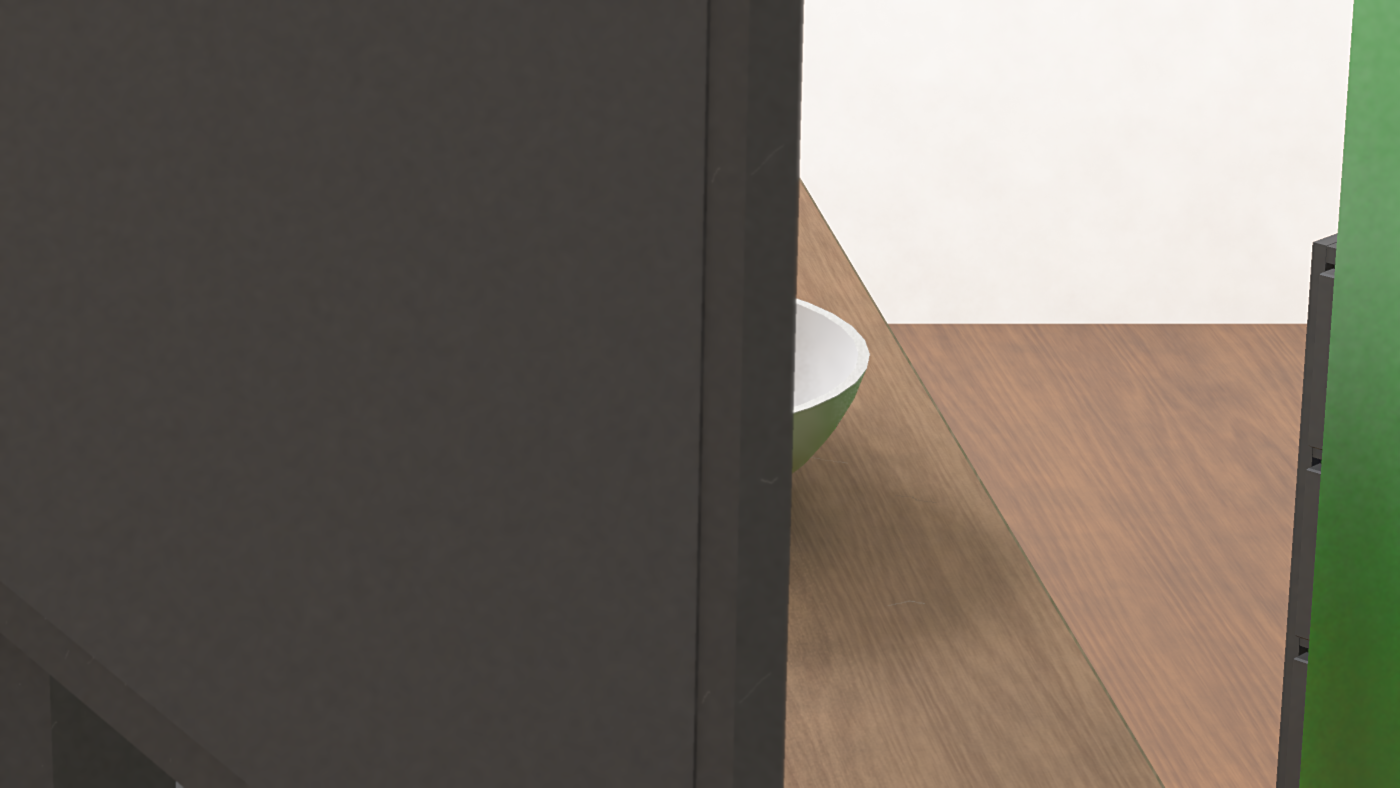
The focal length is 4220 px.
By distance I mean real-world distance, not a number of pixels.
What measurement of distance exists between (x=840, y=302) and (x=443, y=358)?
0.705 meters

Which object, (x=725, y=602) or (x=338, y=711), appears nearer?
(x=725, y=602)

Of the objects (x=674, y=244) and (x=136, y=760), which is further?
(x=136, y=760)

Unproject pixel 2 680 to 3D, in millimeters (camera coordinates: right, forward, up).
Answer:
(-133, 804, -55)

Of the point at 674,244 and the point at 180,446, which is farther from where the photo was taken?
the point at 180,446

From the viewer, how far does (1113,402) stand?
3.609 m

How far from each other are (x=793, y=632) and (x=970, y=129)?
8.955 feet

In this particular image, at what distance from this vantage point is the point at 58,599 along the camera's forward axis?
745mm

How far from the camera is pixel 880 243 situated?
3.781 metres

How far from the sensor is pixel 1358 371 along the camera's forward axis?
5.050 feet

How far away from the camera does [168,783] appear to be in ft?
2.635

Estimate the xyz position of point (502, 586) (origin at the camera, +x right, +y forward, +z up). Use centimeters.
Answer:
(-2.8, 59.7, -2.7)

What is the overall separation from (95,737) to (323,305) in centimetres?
18.6

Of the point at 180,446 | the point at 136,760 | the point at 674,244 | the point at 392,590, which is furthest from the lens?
the point at 136,760

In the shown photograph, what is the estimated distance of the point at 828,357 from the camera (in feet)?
3.759

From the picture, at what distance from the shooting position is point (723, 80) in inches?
20.66

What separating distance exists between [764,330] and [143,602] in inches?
8.31

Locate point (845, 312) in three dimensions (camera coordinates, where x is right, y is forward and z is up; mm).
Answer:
(45, 1292, 25)

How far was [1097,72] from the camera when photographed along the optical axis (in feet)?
12.271

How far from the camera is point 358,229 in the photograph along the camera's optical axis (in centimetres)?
61.9

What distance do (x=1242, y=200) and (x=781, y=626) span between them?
10.760ft

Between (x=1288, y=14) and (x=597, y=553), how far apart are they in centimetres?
322.5

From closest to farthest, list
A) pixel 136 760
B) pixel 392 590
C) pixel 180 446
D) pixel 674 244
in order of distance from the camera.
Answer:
pixel 674 244
pixel 392 590
pixel 180 446
pixel 136 760
